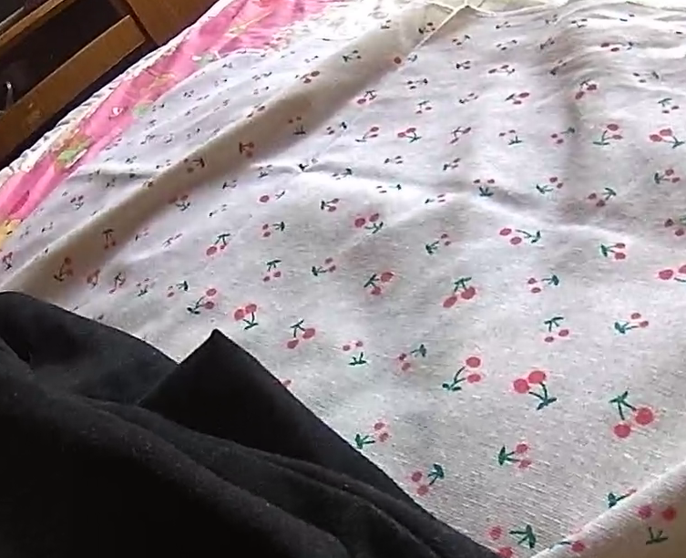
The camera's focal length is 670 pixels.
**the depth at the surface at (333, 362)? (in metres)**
Roughly 0.281 metres.

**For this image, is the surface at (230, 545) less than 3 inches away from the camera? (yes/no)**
No.

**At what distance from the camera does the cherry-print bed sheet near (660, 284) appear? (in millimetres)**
Roughly 232 millimetres.

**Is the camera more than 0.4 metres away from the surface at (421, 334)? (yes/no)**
No.

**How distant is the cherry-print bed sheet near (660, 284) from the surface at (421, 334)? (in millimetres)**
Roughly 95 millimetres.

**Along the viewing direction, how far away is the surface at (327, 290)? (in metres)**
Roughly 0.318 metres.

